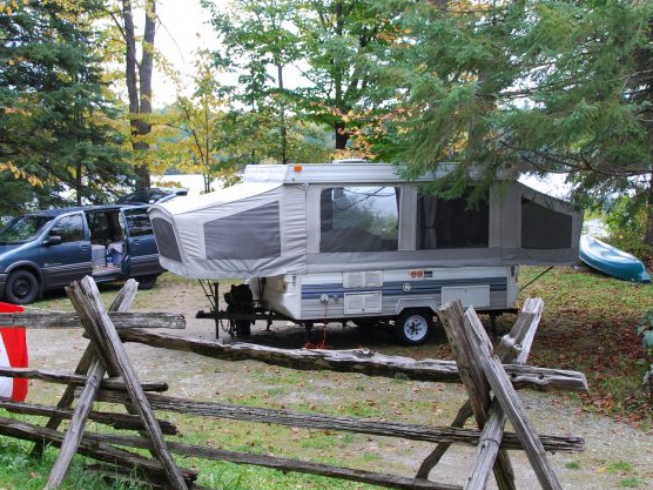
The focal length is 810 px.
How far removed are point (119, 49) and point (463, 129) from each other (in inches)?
738

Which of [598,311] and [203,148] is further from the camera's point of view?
[203,148]

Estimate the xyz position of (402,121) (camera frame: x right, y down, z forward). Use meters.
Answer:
(1.01, -1.65, 10.77)

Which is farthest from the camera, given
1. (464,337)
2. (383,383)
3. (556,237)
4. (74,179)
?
(74,179)

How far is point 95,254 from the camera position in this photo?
17.7 m

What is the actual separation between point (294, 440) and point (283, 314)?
417 cm

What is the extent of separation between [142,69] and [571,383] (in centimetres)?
2372

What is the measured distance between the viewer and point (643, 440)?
27.4ft

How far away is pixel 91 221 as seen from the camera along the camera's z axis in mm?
17838

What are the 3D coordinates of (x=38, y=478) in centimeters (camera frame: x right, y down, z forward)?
(-192, 156, 542)

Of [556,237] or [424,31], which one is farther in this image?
[556,237]

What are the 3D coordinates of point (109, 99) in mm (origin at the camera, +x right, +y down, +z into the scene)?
(-5975, -4017, 22261)

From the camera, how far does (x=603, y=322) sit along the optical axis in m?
13.8

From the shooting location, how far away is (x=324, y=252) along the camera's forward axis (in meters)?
11.8

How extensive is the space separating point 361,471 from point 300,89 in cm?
1572

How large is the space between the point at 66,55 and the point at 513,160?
13.3 m

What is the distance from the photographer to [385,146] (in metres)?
13.9

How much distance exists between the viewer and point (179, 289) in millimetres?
18886

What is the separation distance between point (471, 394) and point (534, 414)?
531 cm

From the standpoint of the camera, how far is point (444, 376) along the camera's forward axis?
15.0ft

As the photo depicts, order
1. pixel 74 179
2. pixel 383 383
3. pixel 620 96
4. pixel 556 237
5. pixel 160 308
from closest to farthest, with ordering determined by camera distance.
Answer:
pixel 620 96
pixel 383 383
pixel 556 237
pixel 160 308
pixel 74 179

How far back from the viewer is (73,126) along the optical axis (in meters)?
20.9

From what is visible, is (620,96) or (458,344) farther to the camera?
(620,96)
